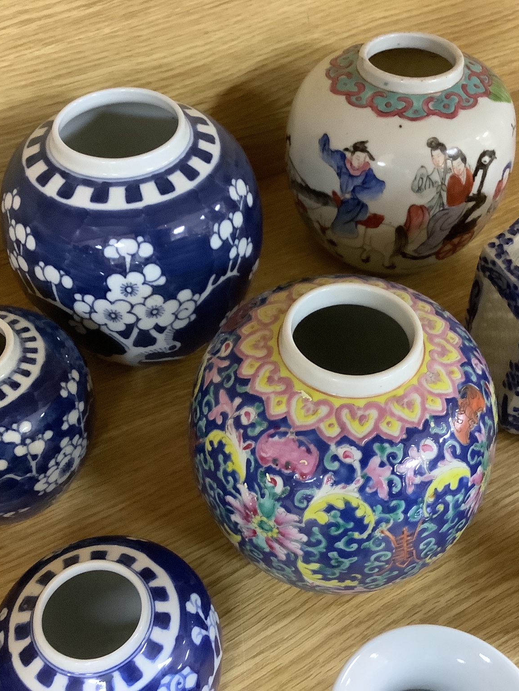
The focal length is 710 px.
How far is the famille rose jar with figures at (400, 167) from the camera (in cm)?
62.0
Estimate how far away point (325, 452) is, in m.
0.426
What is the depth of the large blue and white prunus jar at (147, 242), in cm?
54.1
